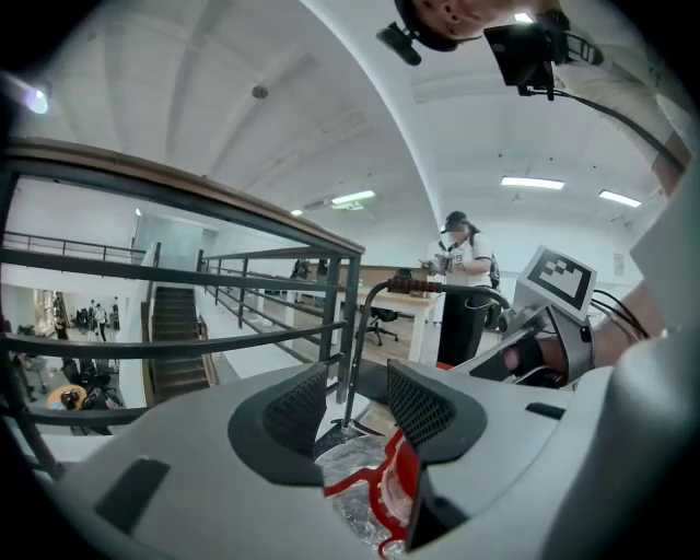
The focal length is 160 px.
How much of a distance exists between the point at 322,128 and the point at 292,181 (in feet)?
6.414

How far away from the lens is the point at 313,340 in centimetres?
98.5

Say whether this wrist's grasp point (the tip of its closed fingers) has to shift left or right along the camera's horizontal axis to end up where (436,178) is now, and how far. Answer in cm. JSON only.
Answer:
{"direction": "right", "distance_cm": 171.4}

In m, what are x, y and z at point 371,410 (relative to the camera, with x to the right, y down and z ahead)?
(0.103, 0.837, 0.904)

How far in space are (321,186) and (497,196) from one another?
14.219 ft

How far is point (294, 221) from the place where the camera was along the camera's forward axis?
0.508 metres

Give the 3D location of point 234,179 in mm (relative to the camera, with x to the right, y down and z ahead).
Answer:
(-3567, -2992, 3814)

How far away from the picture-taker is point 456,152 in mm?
2244

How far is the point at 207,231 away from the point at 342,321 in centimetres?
658.6

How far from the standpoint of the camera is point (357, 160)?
2973mm

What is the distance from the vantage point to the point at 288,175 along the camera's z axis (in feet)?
12.059

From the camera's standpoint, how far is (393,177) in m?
3.287

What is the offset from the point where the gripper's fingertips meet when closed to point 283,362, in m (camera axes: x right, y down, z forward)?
(-0.614, 0.643, 1.151)

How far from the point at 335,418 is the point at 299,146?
13.565 ft

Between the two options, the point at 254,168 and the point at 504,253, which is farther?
the point at 254,168

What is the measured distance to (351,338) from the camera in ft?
2.785

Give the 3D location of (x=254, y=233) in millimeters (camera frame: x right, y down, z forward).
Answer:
(-3734, -1754, 5461)

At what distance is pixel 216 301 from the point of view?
249.1 centimetres

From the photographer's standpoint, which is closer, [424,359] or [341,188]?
[424,359]

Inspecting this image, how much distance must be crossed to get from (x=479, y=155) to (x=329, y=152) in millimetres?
2860

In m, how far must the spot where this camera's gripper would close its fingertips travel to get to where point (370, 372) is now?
0.519

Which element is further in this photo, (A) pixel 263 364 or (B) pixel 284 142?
(B) pixel 284 142

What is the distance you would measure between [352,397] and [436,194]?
3.519 metres

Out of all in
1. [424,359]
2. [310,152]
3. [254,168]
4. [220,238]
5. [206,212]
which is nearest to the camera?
[206,212]

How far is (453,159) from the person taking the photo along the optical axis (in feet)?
7.891

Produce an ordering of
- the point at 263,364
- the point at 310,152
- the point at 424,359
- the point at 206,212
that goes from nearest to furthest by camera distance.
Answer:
the point at 206,212, the point at 263,364, the point at 424,359, the point at 310,152

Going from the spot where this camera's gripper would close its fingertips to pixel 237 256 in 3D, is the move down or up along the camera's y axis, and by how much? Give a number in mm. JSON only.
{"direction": "up", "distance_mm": 362}
